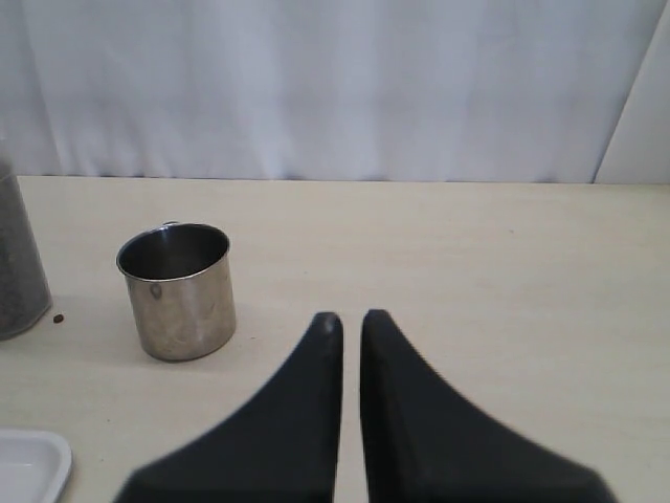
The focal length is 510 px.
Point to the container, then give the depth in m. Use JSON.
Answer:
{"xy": [17, 262], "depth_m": 0.411}

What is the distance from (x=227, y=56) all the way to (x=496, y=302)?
1.372 feet

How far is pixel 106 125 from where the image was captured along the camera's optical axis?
68.0 centimetres

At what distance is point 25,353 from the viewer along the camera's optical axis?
409 millimetres

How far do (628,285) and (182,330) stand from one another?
40.6cm

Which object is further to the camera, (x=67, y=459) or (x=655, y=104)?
(x=655, y=104)

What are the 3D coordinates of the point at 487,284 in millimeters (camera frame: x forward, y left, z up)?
(492, -145, -50)

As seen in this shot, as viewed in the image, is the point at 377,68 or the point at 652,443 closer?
the point at 652,443

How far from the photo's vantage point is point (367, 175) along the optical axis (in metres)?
0.703

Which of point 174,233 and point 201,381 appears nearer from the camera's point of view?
point 201,381

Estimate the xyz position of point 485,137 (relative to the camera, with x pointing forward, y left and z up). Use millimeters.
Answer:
(665, -194, 121)

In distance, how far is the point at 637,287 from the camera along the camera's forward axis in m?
0.489

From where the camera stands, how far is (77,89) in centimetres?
65.7

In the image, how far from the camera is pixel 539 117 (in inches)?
25.52

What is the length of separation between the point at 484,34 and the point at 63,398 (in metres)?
0.549

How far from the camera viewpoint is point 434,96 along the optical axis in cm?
63.8

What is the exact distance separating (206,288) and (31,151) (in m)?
0.483

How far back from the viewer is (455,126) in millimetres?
659
